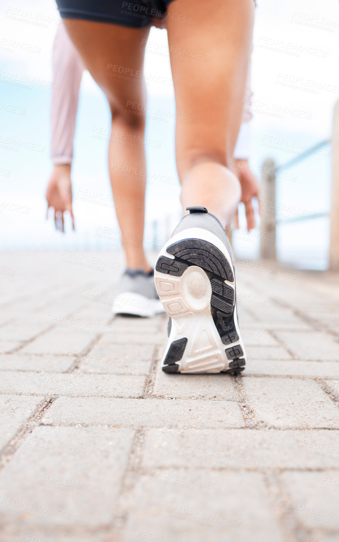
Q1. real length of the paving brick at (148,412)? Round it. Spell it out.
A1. Twenty-one centimetres.

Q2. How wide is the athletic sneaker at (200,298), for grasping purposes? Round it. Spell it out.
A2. Nine centimetres.

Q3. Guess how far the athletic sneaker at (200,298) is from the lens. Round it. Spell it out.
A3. Sixty-eight centimetres.

